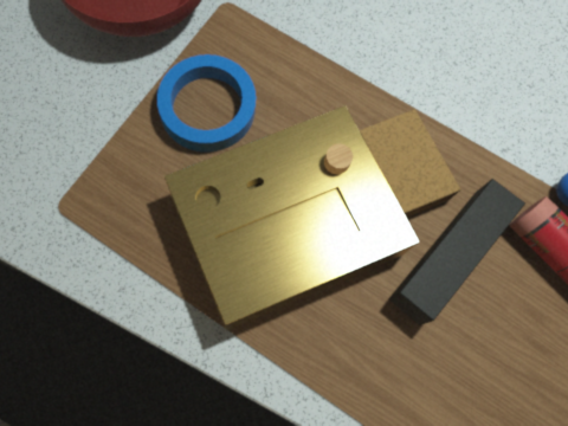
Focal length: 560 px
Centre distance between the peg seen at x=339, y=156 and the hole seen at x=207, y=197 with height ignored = 0.129 meters
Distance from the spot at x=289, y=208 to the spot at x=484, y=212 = 0.187 meters
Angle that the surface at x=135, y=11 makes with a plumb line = 90 degrees
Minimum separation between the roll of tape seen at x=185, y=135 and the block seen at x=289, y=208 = 0.025 meters
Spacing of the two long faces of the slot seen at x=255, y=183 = 0.008 meters
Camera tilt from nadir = 18 degrees
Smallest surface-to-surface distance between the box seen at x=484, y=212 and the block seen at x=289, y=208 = 0.016 meters
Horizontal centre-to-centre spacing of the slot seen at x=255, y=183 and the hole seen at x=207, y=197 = 0.047 meters
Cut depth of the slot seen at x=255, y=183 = 0.015 meters
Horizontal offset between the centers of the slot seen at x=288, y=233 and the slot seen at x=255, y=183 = 0.058 meters
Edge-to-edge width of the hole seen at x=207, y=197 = 0.024 meters
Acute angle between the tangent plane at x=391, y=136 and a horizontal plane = 0 degrees
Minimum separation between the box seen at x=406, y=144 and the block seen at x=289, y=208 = 0.008 meters
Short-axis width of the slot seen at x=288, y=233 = 0.048 meters
